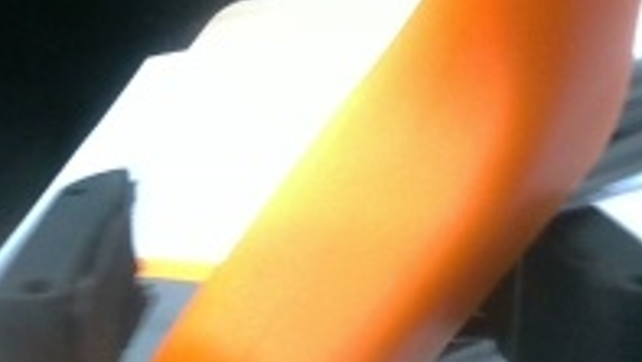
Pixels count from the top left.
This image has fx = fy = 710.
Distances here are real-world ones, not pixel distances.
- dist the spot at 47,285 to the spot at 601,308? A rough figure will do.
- 2 inches
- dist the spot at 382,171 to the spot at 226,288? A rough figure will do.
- 1 inch
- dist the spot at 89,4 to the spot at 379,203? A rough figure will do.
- 57 inches
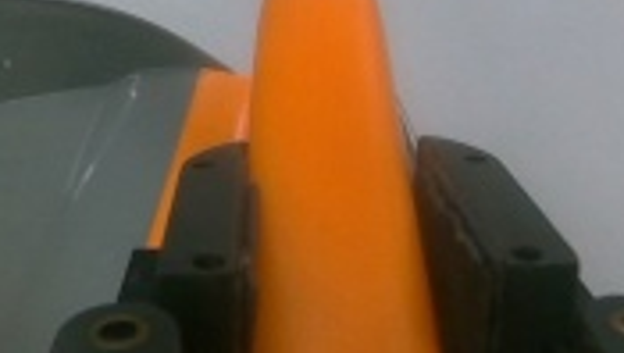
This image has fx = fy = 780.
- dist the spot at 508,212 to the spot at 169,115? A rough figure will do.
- 5 inches
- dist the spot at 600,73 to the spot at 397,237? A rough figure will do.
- 6 inches
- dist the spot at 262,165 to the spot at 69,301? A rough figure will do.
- 3 inches
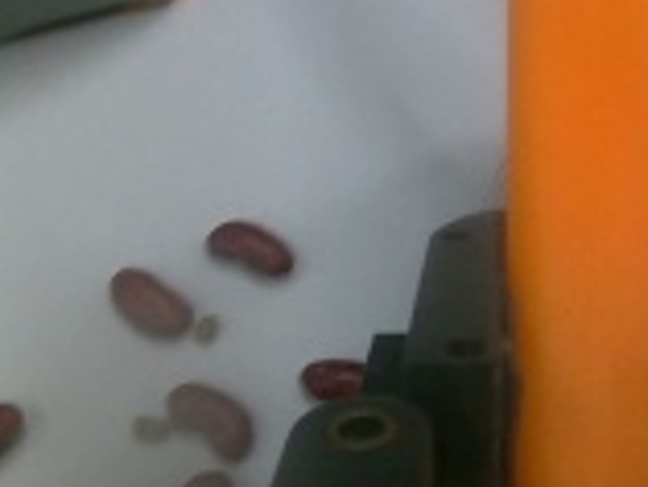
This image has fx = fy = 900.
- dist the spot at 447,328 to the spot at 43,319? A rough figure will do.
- 4 inches
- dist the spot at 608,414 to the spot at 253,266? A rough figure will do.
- 4 inches
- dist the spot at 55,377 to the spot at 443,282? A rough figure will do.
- 4 inches
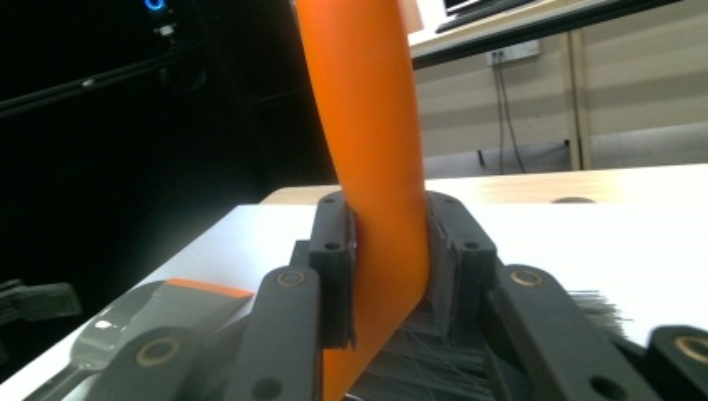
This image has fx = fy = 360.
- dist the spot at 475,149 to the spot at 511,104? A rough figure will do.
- 9 inches
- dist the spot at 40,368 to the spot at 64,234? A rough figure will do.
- 33 inches
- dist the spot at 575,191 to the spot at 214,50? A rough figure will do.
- 53 inches
